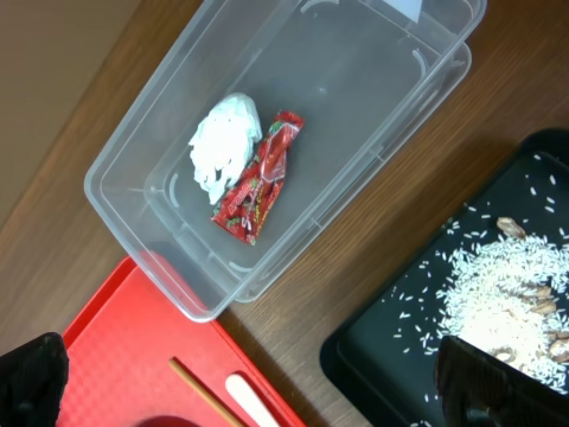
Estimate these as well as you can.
If a tag for the gripper must sit beside it facing away from the chopstick at pixel 208,396, should it go on the gripper's left or right side?
right
If you stood in front of the camera looking at it, would the black tray at pixel 381,375 be on your right?
no
